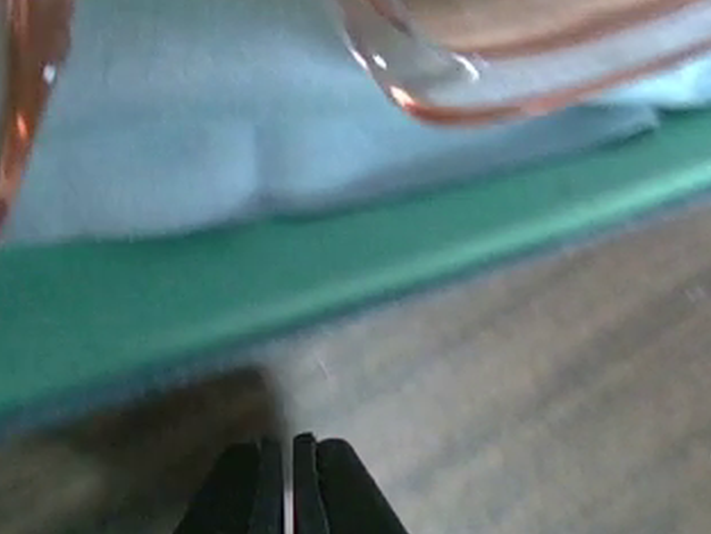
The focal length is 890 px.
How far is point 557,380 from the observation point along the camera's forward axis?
0.388 ft

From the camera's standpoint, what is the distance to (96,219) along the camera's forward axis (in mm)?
80

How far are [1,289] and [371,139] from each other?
1.46 inches

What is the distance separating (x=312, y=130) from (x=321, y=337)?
0.026 metres

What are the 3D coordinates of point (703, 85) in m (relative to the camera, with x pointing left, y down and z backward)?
(-0.037, -0.019, -0.096)

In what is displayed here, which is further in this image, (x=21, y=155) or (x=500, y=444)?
(x=500, y=444)

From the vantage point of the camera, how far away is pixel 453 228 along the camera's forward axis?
0.089 metres

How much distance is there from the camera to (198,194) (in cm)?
8.3

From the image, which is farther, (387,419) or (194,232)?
(387,419)

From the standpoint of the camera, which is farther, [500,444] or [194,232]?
[500,444]

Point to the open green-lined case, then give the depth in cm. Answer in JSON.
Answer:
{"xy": [116, 298], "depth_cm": 7.9}

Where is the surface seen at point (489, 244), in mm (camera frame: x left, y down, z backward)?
(-13, -2, -89)

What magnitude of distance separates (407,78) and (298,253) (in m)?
0.020

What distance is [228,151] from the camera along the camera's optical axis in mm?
82

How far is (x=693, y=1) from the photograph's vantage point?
97mm

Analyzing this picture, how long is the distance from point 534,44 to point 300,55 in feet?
0.086

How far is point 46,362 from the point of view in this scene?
0.074 meters

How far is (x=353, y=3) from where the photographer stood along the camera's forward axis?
0.083 metres
